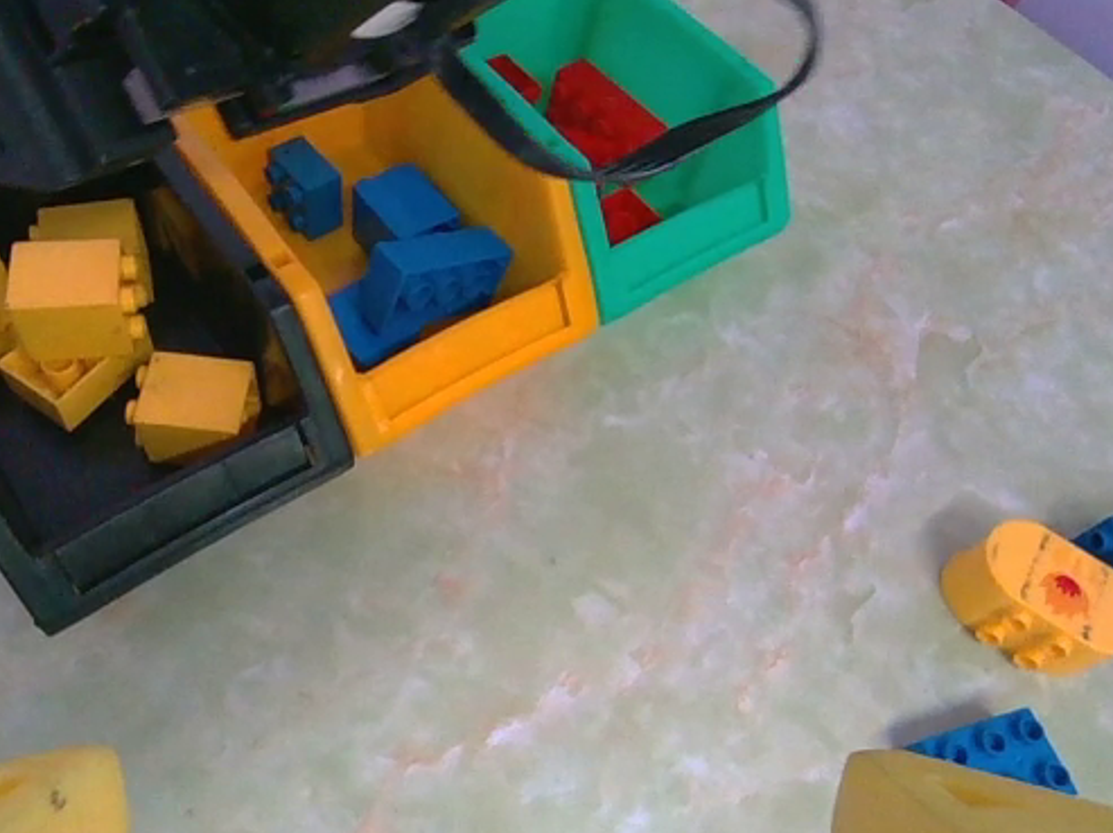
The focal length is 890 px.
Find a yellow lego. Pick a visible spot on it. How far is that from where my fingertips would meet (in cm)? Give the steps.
Where the fingertips would meet: pixel (479, 737), depth ≈ 9.5 cm
Yellow lego: pixel (1035, 597), depth ≈ 33.1 cm
Forward = object depth − fingertip depth = 33.1 − 9.5 = 23.6 cm
Right of the fingertips ≈ 21.2 cm
Down from the fingertips ≈ 2.2 cm
Total distance = √(forward² + right² + down²) = √(23.6² + 21.2² + 2.2²) = 31.8 cm
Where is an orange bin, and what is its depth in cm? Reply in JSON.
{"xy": [542, 312], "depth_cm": 36.0}
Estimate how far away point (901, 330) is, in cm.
43.3
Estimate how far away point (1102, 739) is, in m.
0.34
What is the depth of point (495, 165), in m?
0.36
